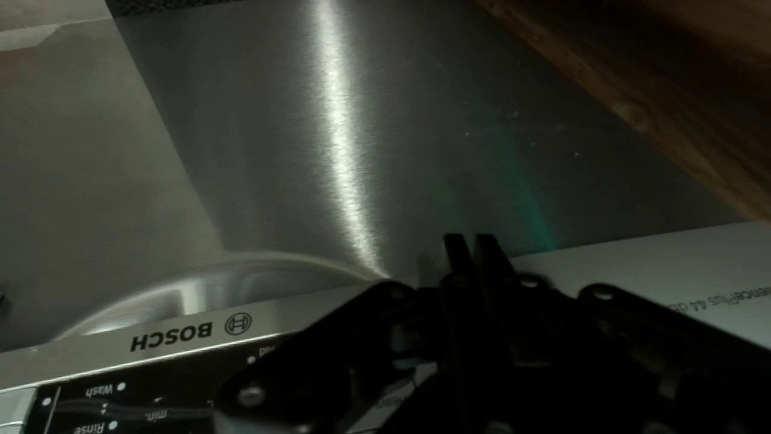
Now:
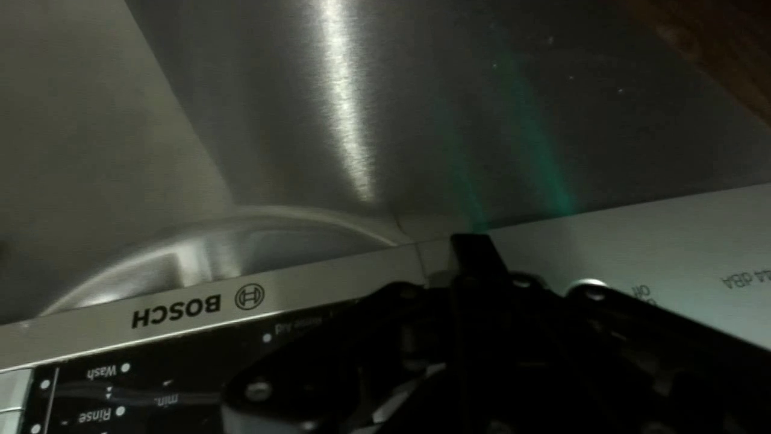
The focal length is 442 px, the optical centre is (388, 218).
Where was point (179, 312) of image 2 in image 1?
[174, 337]
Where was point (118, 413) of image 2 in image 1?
[110, 427]
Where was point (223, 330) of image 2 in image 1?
[212, 353]
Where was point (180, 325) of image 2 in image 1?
[174, 348]
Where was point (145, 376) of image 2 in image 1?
[138, 394]
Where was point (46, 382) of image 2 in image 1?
[47, 399]
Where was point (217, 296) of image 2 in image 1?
[209, 324]
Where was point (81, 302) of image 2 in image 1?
[86, 332]
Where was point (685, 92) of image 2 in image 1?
[633, 155]
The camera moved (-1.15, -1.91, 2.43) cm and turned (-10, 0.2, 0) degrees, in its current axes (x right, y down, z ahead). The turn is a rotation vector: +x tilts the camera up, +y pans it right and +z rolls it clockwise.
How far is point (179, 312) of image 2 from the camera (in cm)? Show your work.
In image 1: (174, 337)
Lens distortion: small
Corrected for the turn = (174, 337) rotated by (10, -0.2, 0) degrees = (179, 257)
Parallax in y = 257 - 312 = -55 px
Pixels from centre = 257 - 218 = 39 px
Depth = (focal length * move down - pixels from centre * move ahead) / parallax = (442 * (-1.91) - 39 * 2.43) / (-55) = (-844.22 - 94.77) / (-55) = -938.99 / (-55) = 17.1 cm
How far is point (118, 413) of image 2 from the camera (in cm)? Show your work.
In image 1: (110, 427)
Lens distortion: small
Corrected for the turn = (110, 427) rotated by (10, -0.2, 0) degrees = (125, 339)
Parallax in y = 339 - 413 = -74 px
Pixels from centre = 339 - 218 = 121 px
Depth = (focal length * move down - pixels from centre * move ahead) / parallax = (442 * (-1.91) - 121 * 2.43) / (-74) = (-844.22 - 294.03) / (-74) = -1138.25 / (-74) = 15.4 cm
